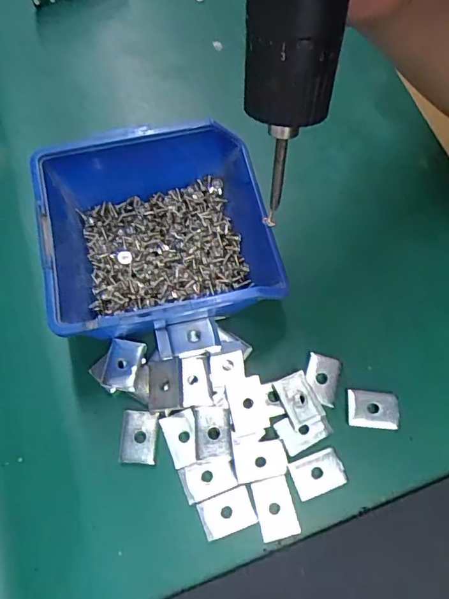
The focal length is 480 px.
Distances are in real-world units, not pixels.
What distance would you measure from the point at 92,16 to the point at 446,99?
0.941 feet

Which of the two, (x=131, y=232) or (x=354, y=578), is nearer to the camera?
(x=354, y=578)

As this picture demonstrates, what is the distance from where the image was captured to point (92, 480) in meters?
0.26

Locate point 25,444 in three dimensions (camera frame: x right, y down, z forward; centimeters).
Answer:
(-11.0, 8.0, 26.4)

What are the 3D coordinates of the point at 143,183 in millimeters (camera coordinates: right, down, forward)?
(-51, -72, 299)

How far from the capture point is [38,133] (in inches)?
14.29

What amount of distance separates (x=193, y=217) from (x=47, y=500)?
0.594 ft

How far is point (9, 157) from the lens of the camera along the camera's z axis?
13.49 inches

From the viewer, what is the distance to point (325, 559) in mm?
242

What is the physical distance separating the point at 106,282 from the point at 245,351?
9.4 cm

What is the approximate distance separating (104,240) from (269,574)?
20.9 cm

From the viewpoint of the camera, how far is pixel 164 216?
30.5 cm

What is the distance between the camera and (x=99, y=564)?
24.2 centimetres

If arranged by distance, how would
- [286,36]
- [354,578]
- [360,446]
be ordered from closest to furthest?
[286,36]
[354,578]
[360,446]

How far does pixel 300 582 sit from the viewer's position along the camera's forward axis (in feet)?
0.78

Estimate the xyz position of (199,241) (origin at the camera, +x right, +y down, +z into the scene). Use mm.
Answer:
(-15, -35, 290)

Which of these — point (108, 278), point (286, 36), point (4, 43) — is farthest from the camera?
point (4, 43)

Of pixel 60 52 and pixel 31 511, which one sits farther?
pixel 60 52

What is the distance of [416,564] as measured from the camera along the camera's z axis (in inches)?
9.54

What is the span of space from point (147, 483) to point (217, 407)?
2.16 inches

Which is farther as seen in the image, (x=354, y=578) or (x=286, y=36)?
(x=354, y=578)

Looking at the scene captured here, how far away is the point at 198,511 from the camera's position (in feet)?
0.82

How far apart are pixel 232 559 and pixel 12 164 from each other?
0.959 feet
